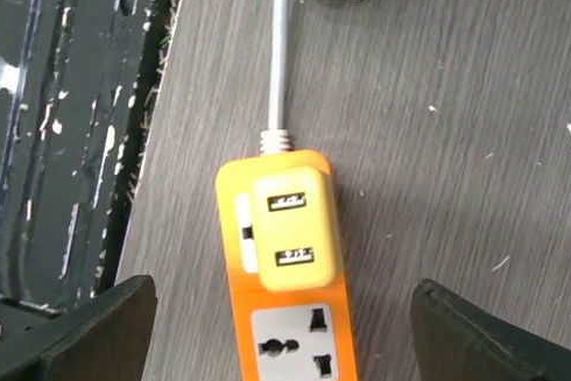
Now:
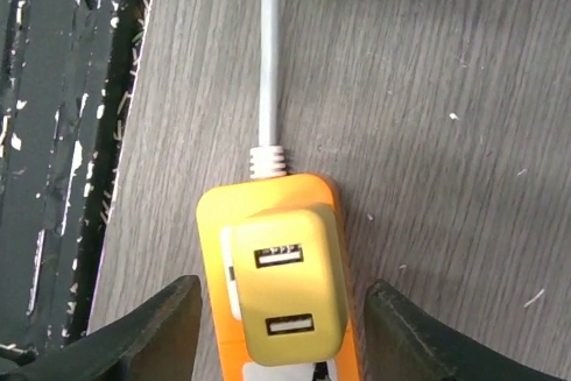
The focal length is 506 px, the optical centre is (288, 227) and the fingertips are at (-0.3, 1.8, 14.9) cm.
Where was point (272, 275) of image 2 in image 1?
[281, 217]
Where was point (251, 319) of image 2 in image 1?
[262, 253]
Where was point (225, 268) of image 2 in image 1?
[239, 229]
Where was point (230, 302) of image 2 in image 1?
[242, 258]
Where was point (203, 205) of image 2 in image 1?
[220, 177]
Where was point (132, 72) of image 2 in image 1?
[158, 70]
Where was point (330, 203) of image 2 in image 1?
[328, 174]
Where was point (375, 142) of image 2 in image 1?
[366, 130]
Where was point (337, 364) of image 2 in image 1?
[332, 310]
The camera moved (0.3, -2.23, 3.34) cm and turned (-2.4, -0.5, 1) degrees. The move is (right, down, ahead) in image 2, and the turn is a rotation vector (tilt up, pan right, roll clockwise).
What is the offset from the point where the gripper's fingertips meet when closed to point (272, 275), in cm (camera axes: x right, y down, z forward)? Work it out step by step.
Same point in image 1: (281, 217)
Lens distortion: small
With the camera's turn undone = (281, 217) rotated by (2.4, 0.5, -1) degrees = (285, 196)
Disparity in y = 196 - 275 = -79 px
Pixels from centre = 196 - 227 = -31 px
Depth = (focal length * move down - pixels from centre * move ahead) / disparity = (506 * (-2.23) - (-31) * 3.34) / (-79) = (-1128.38 - (-103.54)) / (-79) = -1024.84 / (-79) = 13.0 cm
Right of the camera = (x - centre x) * depth / focal length = (272 - 288) * 13.0 / 506 = -0.4 cm
Down from the camera = (y - centre y) * depth / focal length = (275 - 227) * 13.0 / 506 = 1.2 cm
From the fingertips = (right, down, depth) - fingertips = (-0.4, 1.2, 13.0) - (-0.3, 1.8, 14.9) = (-0.1, -0.6, -1.9) cm
If I closed now, would that point be between the fingertips? no
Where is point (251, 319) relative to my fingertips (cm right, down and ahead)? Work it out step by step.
Same point in image 1: (262, 253)
Lens distortion: small
With the camera's turn undone = (262, 253) rotated by (2.4, 0.5, -1) degrees = (267, 232)
Disparity in y = 232 - 319 = -87 px
Pixels from centre = 232 - 227 = 5 px
Depth = (focal length * move down - pixels from centre * move ahead) / disparity = (506 * (-2.23) - 5 * 3.34) / (-87) = (-1128.38 - 16.7) / (-87) = -1145.08 / (-87) = 13.2 cm
Right of the camera = (x - centre x) * depth / focal length = (251 - 288) * 13.2 / 506 = -1.0 cm
Down from the camera = (y - centre y) * depth / focal length = (319 - 227) * 13.2 / 506 = 2.4 cm
From the fingertips = (right, down, depth) - fingertips = (-1.0, 2.4, 13.2) - (-0.3, 1.8, 14.9) = (-0.7, 0.6, -1.7) cm
If I closed now, would that point be between the fingertips? yes
